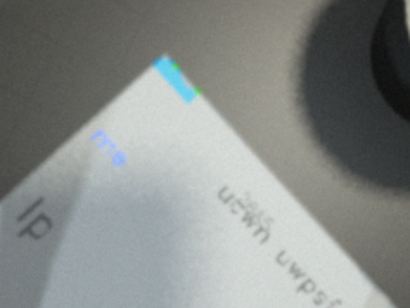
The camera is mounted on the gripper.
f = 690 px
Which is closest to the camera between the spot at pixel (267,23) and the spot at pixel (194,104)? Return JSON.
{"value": "spot at pixel (194,104)"}
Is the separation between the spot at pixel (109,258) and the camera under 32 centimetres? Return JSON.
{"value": true}
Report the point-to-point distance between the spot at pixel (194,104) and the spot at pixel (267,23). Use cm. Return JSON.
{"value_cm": 10.0}
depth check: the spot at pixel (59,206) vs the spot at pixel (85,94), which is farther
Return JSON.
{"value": "spot at pixel (85,94)"}
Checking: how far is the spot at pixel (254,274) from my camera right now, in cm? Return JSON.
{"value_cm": 14.4}
